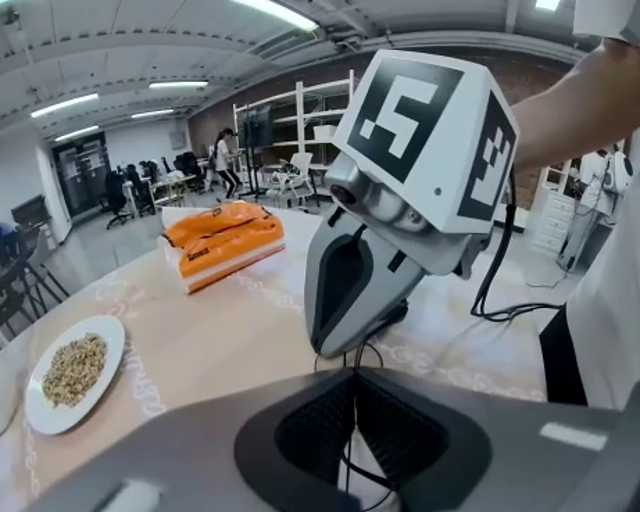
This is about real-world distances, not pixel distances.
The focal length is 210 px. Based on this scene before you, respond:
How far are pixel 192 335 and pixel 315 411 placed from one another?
0.590 feet

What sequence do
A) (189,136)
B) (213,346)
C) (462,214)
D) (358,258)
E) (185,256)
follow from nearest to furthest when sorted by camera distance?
(462,214) < (358,258) < (213,346) < (185,256) < (189,136)

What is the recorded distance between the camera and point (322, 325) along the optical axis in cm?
15.5

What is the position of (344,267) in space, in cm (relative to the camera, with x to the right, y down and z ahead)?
(1.9, 0.9, 16.3)

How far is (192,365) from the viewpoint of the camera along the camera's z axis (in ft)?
0.53

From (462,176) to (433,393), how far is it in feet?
0.28

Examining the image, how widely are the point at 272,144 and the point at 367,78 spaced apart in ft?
14.28

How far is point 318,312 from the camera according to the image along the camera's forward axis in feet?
0.52

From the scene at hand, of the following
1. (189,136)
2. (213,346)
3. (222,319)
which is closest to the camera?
(213,346)

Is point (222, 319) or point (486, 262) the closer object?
point (222, 319)

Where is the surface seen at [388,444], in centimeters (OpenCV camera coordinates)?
(2.6, 8.1, 6.6)

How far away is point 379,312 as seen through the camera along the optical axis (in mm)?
121

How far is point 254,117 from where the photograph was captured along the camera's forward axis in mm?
3494

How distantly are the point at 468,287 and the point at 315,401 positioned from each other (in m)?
0.24

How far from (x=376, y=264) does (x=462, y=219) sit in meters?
0.06

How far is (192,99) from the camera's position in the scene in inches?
175.52

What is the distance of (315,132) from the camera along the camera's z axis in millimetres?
3223

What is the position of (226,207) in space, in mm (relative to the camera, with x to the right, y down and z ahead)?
(-128, -67, 278)

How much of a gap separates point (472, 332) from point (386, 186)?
6.62 inches

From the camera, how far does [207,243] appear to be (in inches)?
10.47

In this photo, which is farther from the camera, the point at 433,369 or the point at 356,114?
the point at 433,369

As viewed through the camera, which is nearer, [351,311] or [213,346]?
[351,311]

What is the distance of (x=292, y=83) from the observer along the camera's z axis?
3.46 meters
